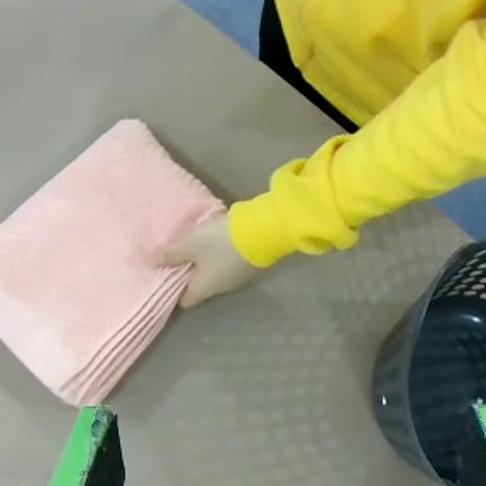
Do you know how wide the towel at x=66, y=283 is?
25.8 cm

